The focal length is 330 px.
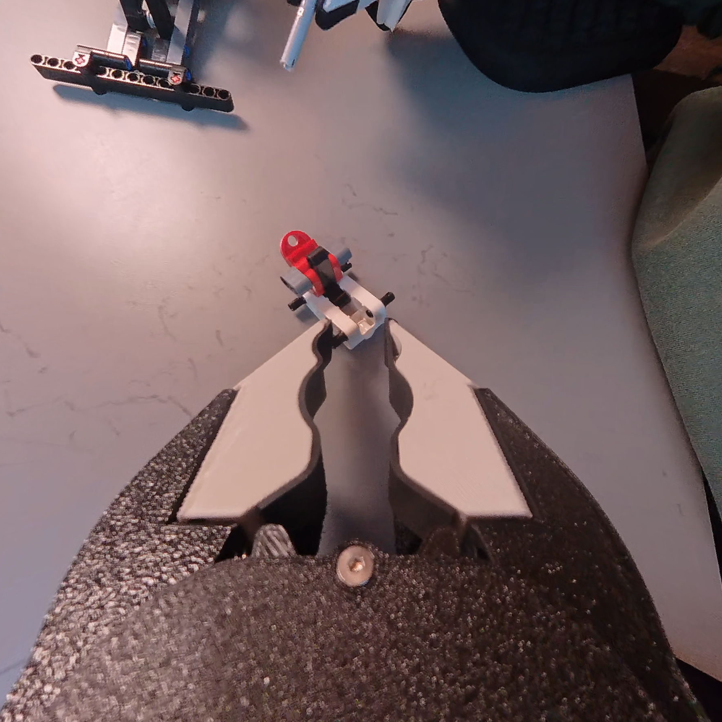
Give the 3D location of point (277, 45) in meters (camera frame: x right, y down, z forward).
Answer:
(-0.054, -0.205, 0.213)

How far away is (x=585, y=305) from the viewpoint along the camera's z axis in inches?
7.49

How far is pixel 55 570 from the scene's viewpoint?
0.432 feet

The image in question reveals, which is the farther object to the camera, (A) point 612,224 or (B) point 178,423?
(A) point 612,224

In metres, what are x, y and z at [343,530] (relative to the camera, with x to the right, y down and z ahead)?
(-0.008, 0.076, 0.147)

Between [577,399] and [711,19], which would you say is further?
[711,19]

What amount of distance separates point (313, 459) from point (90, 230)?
0.182 meters

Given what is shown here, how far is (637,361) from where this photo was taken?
184 millimetres

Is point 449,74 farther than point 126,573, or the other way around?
point 449,74

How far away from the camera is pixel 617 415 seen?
175 millimetres

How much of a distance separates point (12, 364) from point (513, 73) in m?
0.333

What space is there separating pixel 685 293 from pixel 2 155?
360 mm

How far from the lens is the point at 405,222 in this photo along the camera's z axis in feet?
0.627

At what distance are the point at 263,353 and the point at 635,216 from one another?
251 mm

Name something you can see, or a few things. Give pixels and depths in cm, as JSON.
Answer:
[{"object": "small red-and-white assembly", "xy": [327, 287], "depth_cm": 15.8}, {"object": "thin grey rod", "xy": [296, 33], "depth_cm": 10.8}, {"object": "table", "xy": [102, 265], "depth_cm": 16.5}]

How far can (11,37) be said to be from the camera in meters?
0.191

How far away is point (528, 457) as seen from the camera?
75 millimetres

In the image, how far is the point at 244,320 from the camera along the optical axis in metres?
0.166
